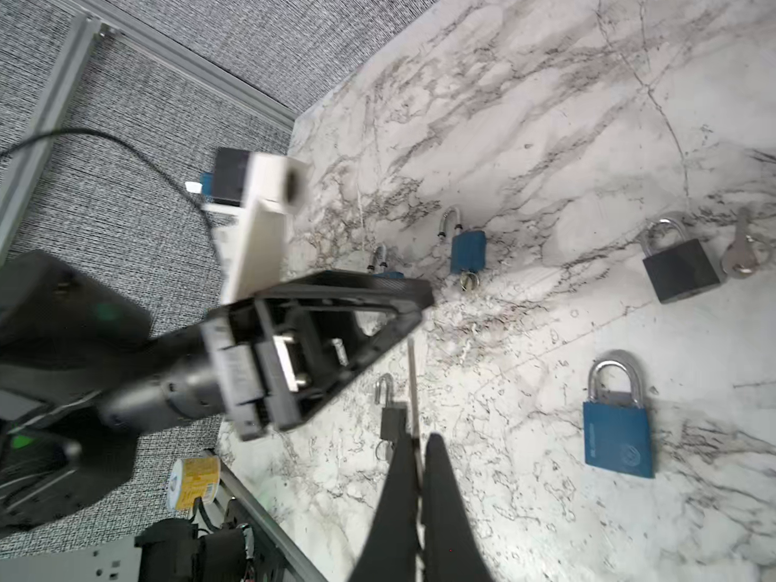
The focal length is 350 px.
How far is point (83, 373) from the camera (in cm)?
17.3
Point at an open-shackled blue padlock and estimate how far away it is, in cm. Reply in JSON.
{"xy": [466, 242], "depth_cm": 34.1}
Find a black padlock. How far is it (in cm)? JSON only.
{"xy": [680, 269], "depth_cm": 21.2}
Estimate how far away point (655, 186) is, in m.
0.244
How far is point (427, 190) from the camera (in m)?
0.424
